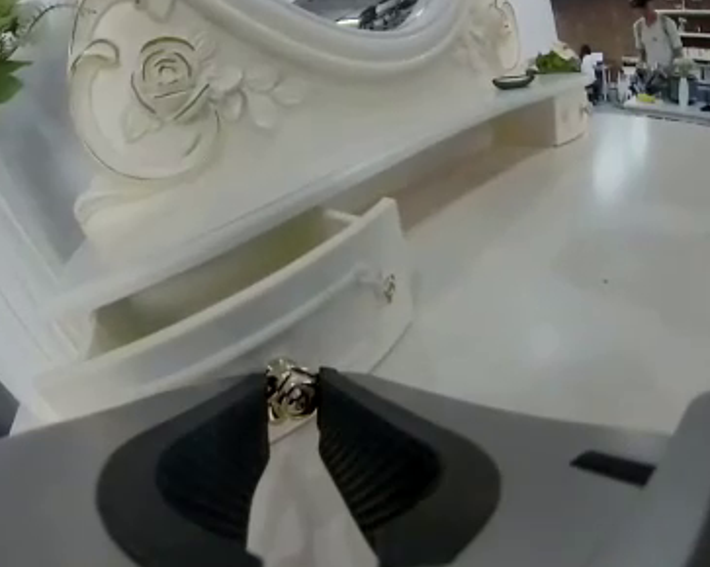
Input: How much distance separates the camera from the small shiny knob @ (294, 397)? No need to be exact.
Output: 9 centimeters
